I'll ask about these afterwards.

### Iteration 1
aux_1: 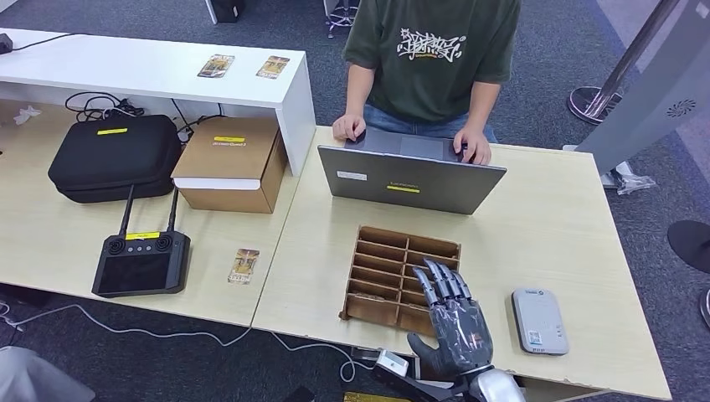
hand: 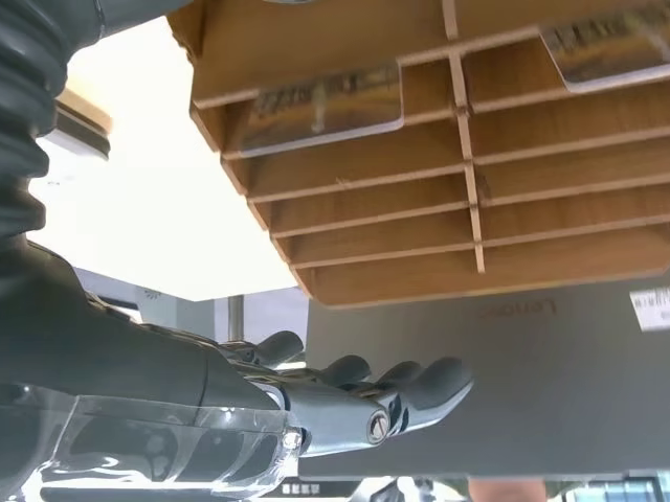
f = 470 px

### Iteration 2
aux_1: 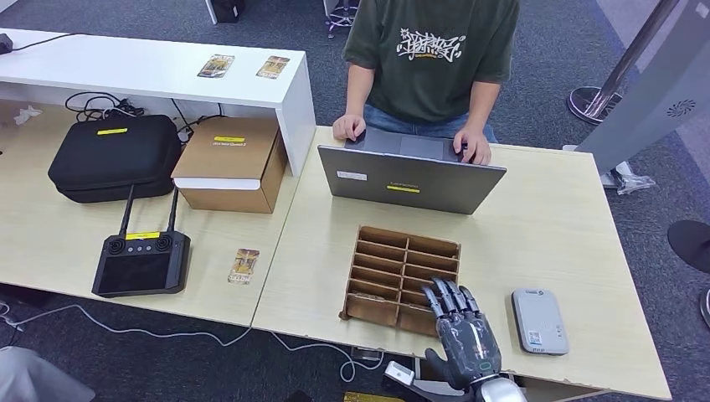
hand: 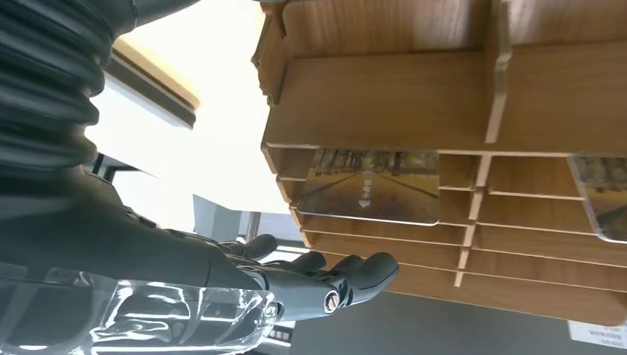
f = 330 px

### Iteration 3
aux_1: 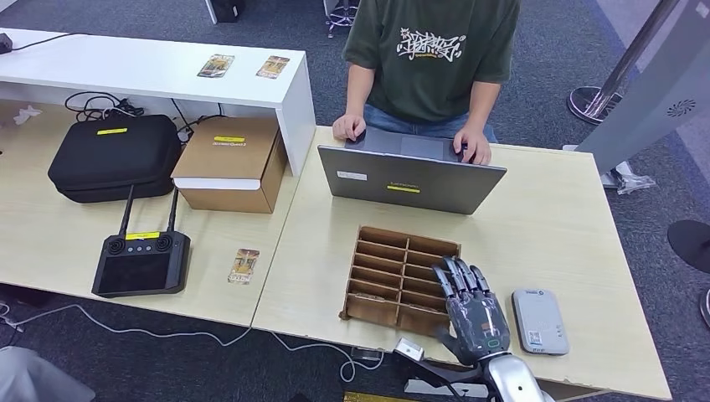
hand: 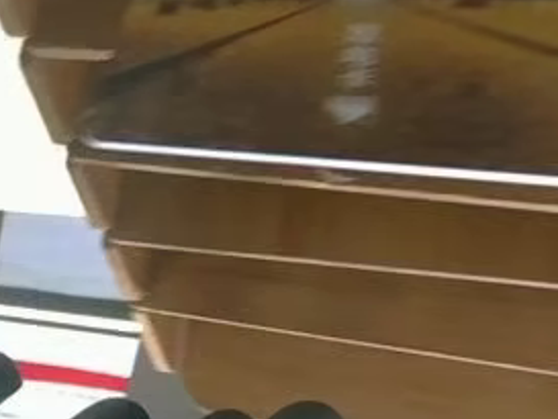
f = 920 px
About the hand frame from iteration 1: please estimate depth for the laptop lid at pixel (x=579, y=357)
340 mm

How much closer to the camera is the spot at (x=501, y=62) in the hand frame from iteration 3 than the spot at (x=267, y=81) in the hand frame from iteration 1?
91 mm

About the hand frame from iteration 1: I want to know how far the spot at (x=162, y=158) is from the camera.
391 mm

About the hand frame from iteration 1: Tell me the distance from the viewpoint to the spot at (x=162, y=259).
630 mm

